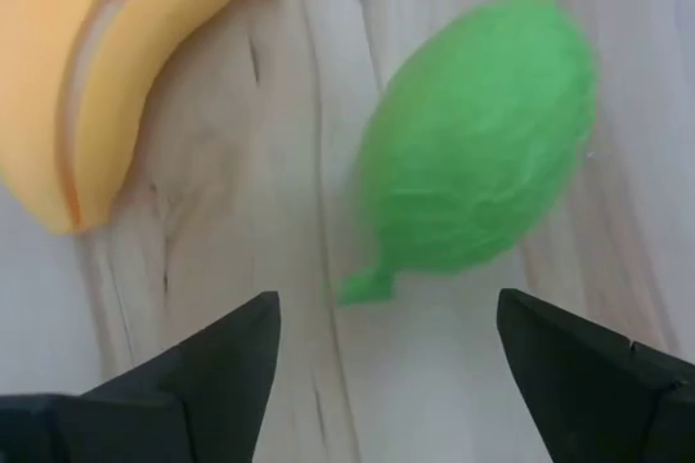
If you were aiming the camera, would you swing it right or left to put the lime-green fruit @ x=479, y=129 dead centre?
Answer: Right.
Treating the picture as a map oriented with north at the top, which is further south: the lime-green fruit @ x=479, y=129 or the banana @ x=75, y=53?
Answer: The lime-green fruit.
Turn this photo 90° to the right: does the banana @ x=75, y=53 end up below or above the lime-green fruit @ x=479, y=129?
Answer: Above.
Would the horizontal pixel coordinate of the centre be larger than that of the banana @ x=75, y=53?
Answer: Yes.
